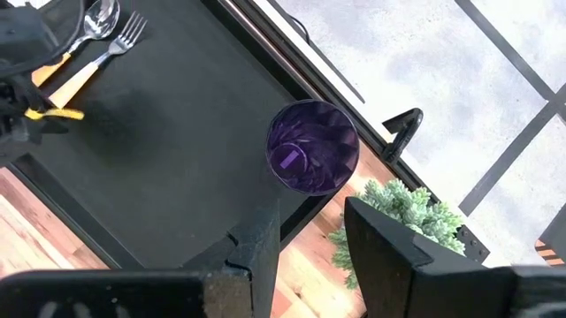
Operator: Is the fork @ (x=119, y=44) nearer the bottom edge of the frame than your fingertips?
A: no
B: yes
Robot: A
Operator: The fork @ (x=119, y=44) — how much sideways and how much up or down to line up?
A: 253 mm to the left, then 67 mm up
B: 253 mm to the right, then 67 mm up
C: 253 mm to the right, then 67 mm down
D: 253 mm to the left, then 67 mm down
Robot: A
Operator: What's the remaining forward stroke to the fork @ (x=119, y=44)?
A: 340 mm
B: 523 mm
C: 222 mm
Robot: A
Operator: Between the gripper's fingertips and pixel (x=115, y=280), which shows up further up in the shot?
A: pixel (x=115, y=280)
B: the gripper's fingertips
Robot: B
